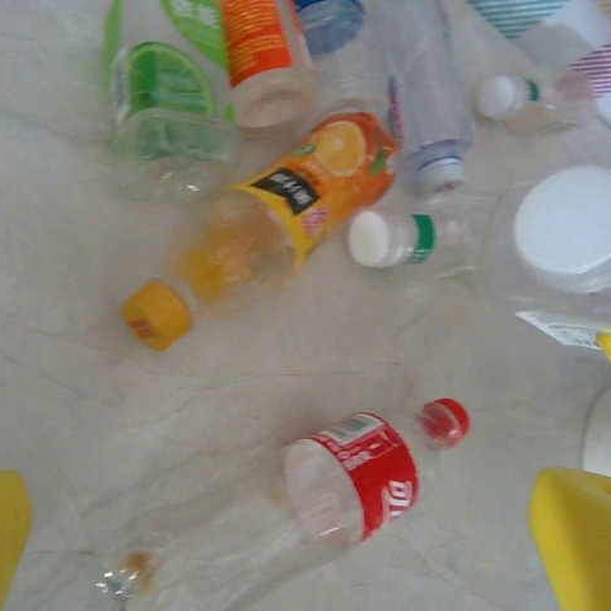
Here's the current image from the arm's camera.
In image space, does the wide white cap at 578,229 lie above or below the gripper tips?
In the picture, the wide white cap at 578,229 is above the gripper tips.
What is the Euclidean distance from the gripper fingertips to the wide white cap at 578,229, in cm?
Around 13.3 cm to the wide white cap at 578,229.
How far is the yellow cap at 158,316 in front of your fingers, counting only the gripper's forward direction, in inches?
Around 5.1 in forward.
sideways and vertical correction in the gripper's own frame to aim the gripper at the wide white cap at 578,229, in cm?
The in-plane displacement from the gripper axis to the wide white cap at 578,229 amounts to 9.8 cm to the right and 2.5 cm up.
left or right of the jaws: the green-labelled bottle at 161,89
left
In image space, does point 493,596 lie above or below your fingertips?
In the photo, point 493,596 is below the fingertips.
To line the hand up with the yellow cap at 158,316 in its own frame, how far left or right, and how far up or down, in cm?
The sideways and vertical offset from the gripper's axis to the yellow cap at 158,316 is 5.2 cm to the left and 2.9 cm down.
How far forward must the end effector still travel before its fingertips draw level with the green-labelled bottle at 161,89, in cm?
About 19.0 cm.
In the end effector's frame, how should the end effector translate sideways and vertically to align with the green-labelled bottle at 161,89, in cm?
To center the green-labelled bottle at 161,89 on the tool axis, the gripper moves 5.4 cm to the left and 6.2 cm up.
